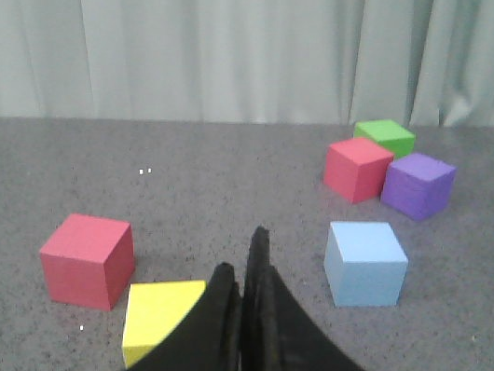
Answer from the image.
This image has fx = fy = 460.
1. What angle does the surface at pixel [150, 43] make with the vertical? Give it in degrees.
Approx. 2 degrees
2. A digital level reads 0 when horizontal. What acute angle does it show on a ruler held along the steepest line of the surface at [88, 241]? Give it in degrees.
Approx. 0 degrees
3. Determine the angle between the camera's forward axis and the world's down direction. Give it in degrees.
Approx. 59 degrees
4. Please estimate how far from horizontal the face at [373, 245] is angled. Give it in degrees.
Approx. 0 degrees
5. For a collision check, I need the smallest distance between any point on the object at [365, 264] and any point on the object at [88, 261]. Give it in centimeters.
Approx. 19 centimetres
